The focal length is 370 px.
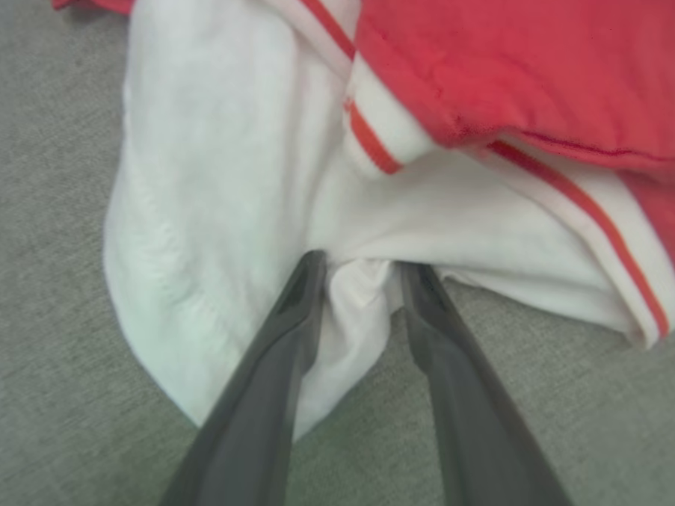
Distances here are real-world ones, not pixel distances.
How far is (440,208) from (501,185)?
0.015 metres

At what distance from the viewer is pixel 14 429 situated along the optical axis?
100 mm

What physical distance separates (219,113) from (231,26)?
0.020 metres

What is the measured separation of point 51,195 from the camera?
0.107 metres

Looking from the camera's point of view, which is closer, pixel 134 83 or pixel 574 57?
pixel 574 57

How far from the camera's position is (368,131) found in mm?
72

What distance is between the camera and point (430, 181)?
0.089 m

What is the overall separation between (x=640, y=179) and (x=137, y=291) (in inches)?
5.10

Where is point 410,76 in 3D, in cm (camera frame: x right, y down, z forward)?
(1.4, -3.3, 6.6)

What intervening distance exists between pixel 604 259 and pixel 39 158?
0.158m

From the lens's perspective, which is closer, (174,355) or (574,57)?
(574,57)

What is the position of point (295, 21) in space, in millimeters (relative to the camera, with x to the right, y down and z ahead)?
(-10, -54, 82)

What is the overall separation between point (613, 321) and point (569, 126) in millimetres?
61

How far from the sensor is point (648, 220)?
0.085 metres

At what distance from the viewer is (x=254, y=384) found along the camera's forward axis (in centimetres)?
6.9

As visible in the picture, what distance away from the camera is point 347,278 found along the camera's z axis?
96mm

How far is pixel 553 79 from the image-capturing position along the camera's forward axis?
0.216ft

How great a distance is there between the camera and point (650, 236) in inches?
3.38

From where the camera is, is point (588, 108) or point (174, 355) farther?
point (174, 355)

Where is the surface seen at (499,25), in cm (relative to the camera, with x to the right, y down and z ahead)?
(3.0, -4.3, 6.5)
